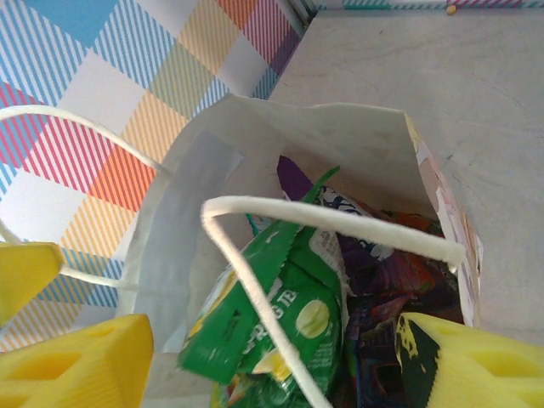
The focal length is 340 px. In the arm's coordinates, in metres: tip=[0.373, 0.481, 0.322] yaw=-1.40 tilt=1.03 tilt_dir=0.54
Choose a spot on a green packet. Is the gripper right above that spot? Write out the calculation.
Green packet: pixel (295, 259)
Where the gripper would land: (432, 358)
Gap right in the image ≈ -0.012 m
Gap up in the image ≈ 0.032 m
Image right, in the arm's axes = (cos(yaw), sin(yaw)) = (cos(-1.40), sin(-1.40)) = (0.170, -0.985)
Image up, in the arm's axes = (-sin(yaw), cos(yaw)) = (0.985, 0.170)
Move = gap right * image right + gap up * image up = -0.012 * (0.170, -0.985) + 0.032 * (0.985, 0.170) = (0.029, 0.017) m
Target = tip + move = (0.373, 0.481) + (0.029, 0.017) = (0.402, 0.498) m
Distance to move = sqrt(0.029^2 + 0.017^2) = 0.034 m
Lined up (within 0.02 m)? 0.034 >= 0.02, so no
